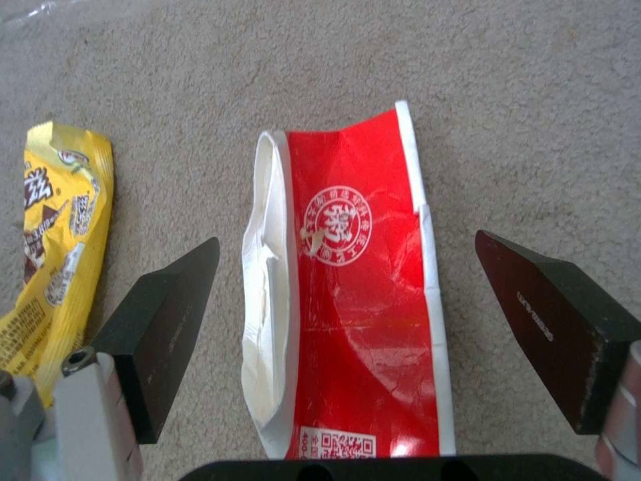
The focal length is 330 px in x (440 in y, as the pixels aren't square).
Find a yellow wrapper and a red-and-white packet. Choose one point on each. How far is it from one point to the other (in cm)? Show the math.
Yellow wrapper: pixel (67, 159), depth ≈ 23.3 cm
Red-and-white packet: pixel (346, 371), depth ≈ 15.4 cm
Gap across the image ≈ 21.5 cm
Depth gap = 23.3 - 15.4 = 7.9 cm
Total distance = √(gap across the image² + depth gap²) = √(21.5² + 7.9²) = 22.9 cm
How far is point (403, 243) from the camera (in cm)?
16.5
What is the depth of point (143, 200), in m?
0.238
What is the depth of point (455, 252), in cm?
17.7
